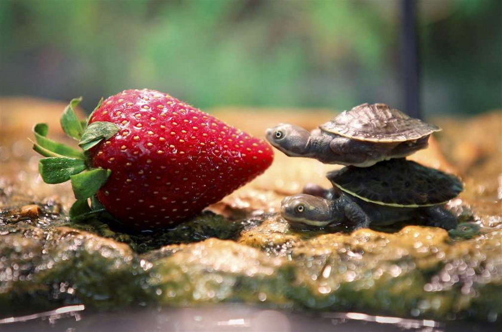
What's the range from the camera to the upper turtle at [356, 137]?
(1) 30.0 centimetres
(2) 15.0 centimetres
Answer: 2
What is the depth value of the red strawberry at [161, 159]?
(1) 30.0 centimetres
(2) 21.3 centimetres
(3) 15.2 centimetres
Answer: 3
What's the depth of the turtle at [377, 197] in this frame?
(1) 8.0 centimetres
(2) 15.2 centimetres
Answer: 2
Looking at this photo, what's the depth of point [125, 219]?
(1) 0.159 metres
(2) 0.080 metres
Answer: 1
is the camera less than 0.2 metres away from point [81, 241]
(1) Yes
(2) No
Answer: 1
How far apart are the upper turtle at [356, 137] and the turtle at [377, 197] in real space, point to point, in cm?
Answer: 1.3 centimetres
